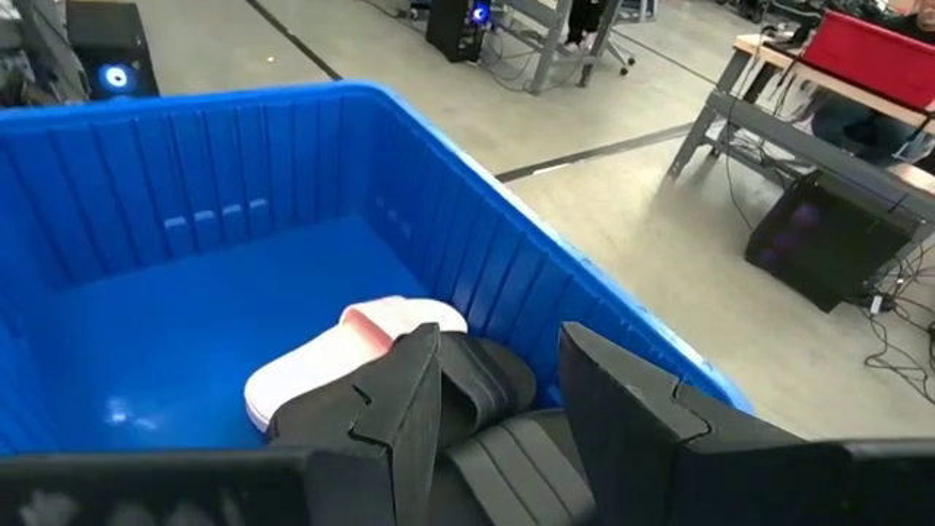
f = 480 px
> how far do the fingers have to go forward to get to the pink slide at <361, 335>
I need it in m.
0.299 metres
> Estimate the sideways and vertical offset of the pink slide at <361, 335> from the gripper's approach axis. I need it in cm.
left by 10.8 centimetres; down by 16.7 centimetres
